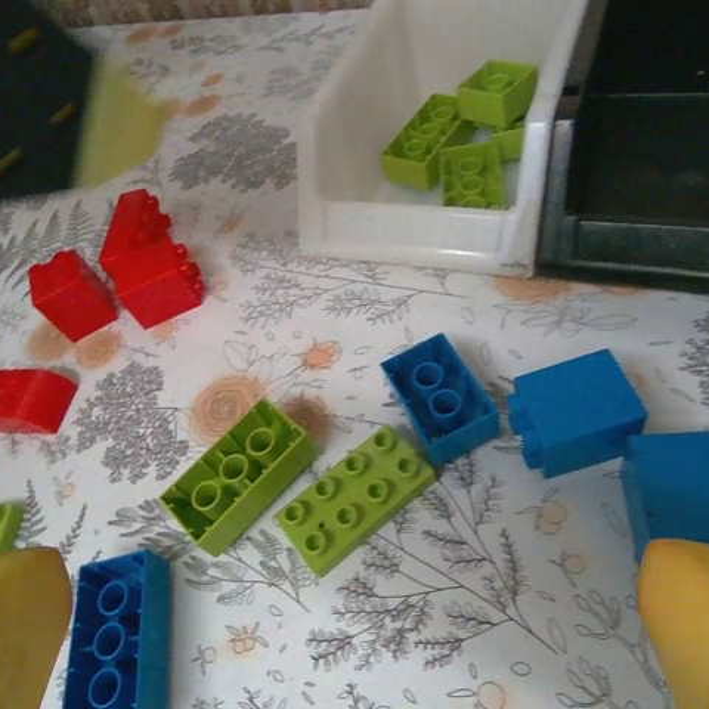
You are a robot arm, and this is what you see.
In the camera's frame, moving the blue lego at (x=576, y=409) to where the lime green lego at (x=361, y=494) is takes 8 cm to the left, 4 cm down and 3 cm forward.
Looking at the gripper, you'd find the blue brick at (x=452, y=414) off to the right in this shot.
